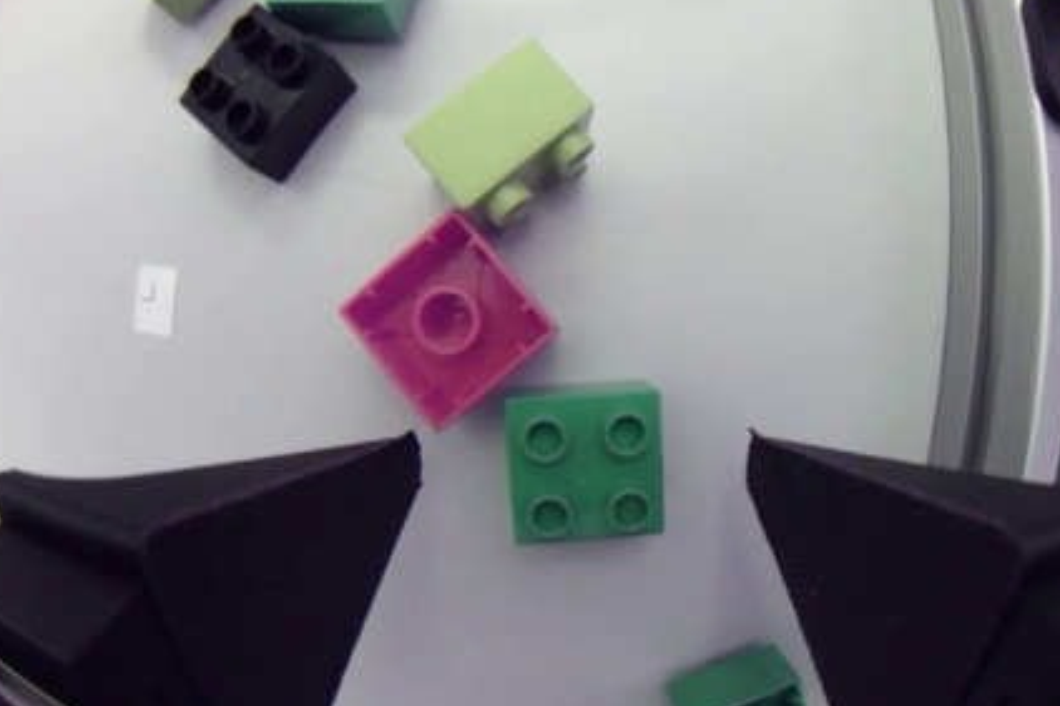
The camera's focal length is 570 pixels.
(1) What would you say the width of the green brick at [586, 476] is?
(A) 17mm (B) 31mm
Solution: (B) 31mm
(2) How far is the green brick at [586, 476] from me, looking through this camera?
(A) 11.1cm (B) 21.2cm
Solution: (A) 11.1cm
